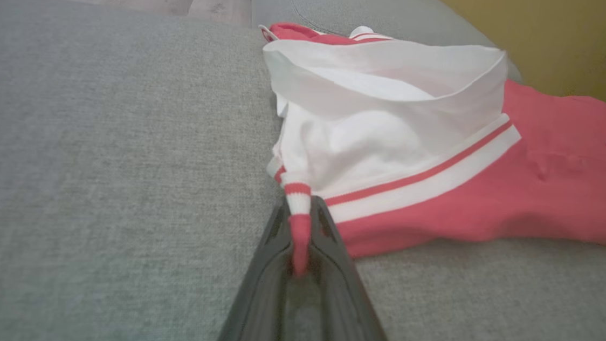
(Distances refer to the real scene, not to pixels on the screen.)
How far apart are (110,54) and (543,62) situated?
802 millimetres

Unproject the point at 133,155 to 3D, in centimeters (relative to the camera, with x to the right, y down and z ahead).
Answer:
(-6.8, -0.6, 10.4)

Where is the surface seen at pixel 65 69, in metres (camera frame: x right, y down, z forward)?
(-0.122, -0.052, 0.132)

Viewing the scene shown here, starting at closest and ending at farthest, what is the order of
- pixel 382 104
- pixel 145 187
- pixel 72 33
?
1. pixel 145 187
2. pixel 382 104
3. pixel 72 33

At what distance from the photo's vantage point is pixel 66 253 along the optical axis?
2.94 inches

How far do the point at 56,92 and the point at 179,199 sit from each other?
8.7 centimetres

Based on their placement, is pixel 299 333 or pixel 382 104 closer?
pixel 299 333

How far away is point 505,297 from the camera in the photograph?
10.5 centimetres

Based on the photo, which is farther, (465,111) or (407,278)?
(465,111)

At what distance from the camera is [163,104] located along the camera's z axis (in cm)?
13.0

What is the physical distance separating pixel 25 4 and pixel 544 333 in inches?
14.13

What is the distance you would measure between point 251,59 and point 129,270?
15.6cm

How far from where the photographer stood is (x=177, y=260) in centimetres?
8.2

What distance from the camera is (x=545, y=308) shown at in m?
0.11

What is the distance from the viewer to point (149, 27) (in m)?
0.19

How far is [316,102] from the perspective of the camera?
5.44 inches

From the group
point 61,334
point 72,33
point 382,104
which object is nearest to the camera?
point 61,334

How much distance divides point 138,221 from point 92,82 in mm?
90

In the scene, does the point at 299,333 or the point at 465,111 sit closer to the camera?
the point at 299,333

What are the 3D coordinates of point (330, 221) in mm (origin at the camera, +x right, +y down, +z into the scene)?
(9, 17, 86)

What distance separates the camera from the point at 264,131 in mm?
133

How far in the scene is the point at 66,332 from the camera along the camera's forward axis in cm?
6.3

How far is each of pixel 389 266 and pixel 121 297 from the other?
0.09m
